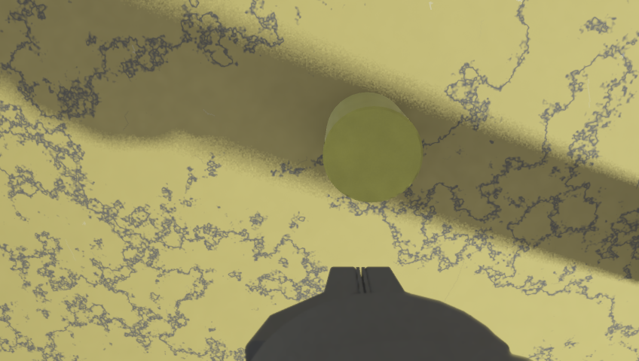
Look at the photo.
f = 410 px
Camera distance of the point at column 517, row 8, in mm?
Close to 242 mm.
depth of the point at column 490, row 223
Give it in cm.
I'd say 28.7 cm.
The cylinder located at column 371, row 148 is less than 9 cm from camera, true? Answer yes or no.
No.
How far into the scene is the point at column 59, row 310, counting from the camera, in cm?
Estimated at 33.0 cm.
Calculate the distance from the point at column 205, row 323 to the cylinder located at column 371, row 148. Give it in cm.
I'd say 21.0 cm.
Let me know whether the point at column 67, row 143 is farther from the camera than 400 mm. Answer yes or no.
No.
